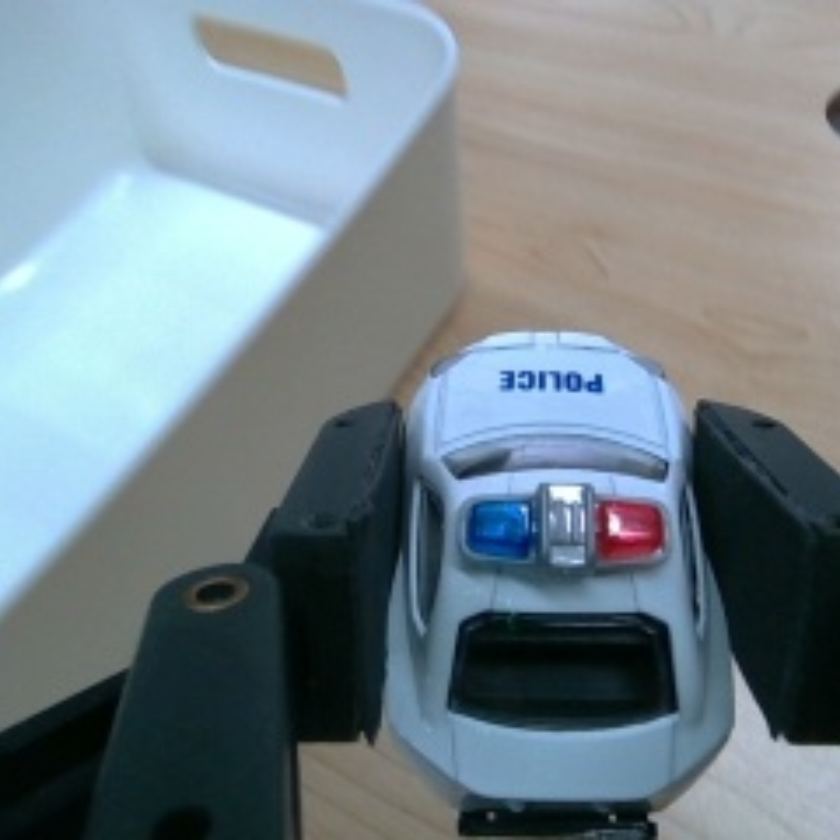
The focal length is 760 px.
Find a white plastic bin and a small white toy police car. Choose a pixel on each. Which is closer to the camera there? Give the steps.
White plastic bin: at (103, 236), depth: about 32.1 cm
Small white toy police car: at (558, 680), depth: about 7.9 cm
Depths: 7.9 < 32.1
Closer: small white toy police car
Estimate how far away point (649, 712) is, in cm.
7.8
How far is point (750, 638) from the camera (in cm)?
8.1
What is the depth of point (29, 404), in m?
0.280
